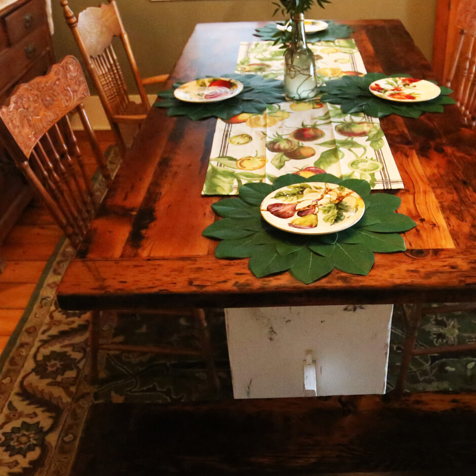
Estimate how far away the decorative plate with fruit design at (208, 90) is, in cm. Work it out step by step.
Edge pixels: (173, 93), (243, 86)
Real size ≈ 20.8 cm
Size in the image = √((243 - 173)² + (93 - 86)²) = 70 px
Focal length ≈ 630 px
Distance from the camera = focal length · real size / size in the image = 630 · 20.8 / 70 = 187.2 cm
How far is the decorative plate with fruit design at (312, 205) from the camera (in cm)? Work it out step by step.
Edge pixels: (259, 208), (365, 208)
Real size ≈ 21.1 cm
Size in the image = 365 - 259 = 106 px
Distance from the camera = focal length · real size / size in the image = 630 · 21.1 / 106 = 125.4 cm
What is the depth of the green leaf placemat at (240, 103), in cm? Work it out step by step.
Edge pixels: (154, 106), (282, 84)
Real size ≈ 37.6 cm
Size in the image = √((282 - 154)² + (106 - 84)²) = 130 px
Distance from the camera = focal length · real size / size in the image = 630 · 37.6 / 130 = 182.2 cm
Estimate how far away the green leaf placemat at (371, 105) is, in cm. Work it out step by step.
Edge pixels: (318, 94), (450, 94)
Real size ≈ 37.8 cm
Size in the image = 450 - 318 = 132 px
Distance from the camera = focal length · real size / size in the image = 630 · 37.8 / 132 = 180.4 cm
